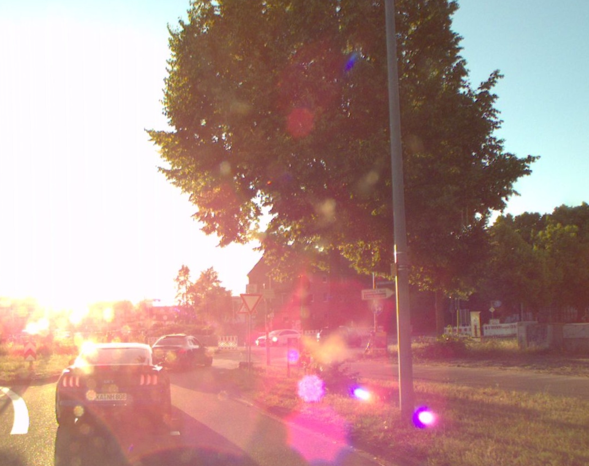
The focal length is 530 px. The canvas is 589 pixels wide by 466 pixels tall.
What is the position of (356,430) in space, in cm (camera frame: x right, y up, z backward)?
(81, -268, -730)

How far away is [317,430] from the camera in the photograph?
791cm

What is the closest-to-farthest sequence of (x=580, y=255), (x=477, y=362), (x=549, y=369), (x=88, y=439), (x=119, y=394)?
(x=88, y=439) < (x=119, y=394) < (x=549, y=369) < (x=477, y=362) < (x=580, y=255)

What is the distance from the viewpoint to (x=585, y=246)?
247 ft

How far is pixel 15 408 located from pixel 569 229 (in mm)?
76168

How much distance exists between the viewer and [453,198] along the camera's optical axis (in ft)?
34.8

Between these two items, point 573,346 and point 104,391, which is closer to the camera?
point 104,391

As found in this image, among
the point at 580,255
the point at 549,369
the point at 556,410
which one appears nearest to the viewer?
the point at 556,410

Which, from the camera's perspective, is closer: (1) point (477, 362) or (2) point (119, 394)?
(2) point (119, 394)

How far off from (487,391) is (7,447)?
30.0 ft

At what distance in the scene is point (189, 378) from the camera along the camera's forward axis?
675 inches

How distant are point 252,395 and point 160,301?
19.7 meters

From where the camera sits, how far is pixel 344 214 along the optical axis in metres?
10.6

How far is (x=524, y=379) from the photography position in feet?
45.5

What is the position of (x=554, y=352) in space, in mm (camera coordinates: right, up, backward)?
(9671, -4637, -22157)

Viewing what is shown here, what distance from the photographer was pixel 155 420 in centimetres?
802

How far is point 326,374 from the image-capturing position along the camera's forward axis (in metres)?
13.0

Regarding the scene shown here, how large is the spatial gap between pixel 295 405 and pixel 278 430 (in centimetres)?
175

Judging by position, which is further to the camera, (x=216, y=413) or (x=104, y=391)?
(x=216, y=413)

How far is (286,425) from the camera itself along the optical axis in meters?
8.45

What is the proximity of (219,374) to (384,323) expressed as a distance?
59.6 meters

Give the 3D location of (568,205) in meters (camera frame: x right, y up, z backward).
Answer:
(37.47, 3.04, -85.91)

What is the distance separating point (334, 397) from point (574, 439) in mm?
5068
